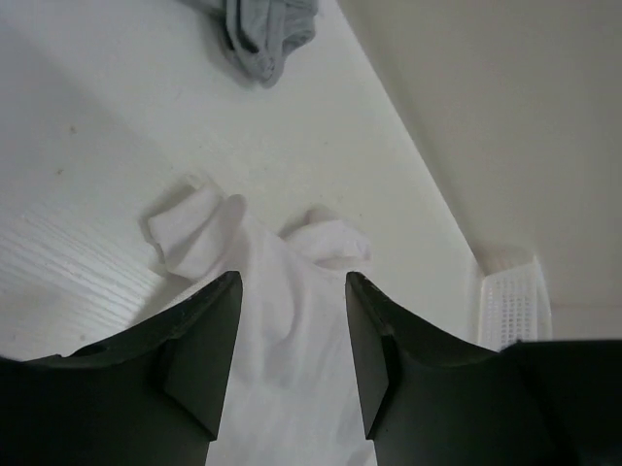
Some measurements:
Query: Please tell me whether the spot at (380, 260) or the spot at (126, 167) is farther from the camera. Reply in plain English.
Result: The spot at (380, 260) is more distant.
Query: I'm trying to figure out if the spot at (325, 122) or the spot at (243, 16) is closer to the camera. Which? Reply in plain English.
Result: Closer: the spot at (243, 16)
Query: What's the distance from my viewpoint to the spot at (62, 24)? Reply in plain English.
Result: I'd estimate 19.8 cm.
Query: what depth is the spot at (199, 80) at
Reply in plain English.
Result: Somewhere near 26.5 cm.
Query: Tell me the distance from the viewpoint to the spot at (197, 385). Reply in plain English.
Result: Somewhere near 9.6 cm.
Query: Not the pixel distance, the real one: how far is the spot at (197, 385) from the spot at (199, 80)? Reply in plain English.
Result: Estimated: 23.0 cm.
